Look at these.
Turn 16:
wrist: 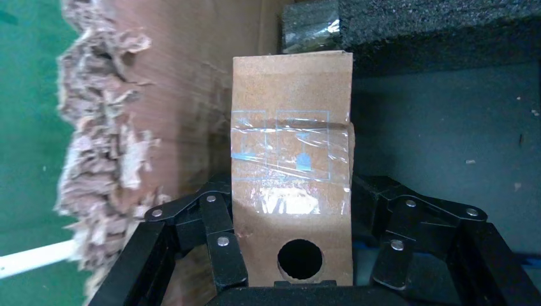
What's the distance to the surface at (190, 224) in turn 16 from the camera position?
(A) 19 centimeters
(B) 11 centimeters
B
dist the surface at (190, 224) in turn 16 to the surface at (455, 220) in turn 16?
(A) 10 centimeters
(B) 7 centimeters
A
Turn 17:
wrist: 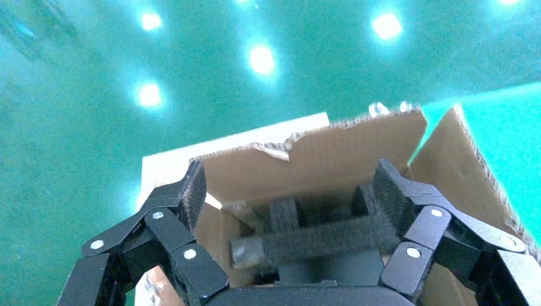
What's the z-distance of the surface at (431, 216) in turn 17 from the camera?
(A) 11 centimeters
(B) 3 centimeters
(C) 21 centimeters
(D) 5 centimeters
A
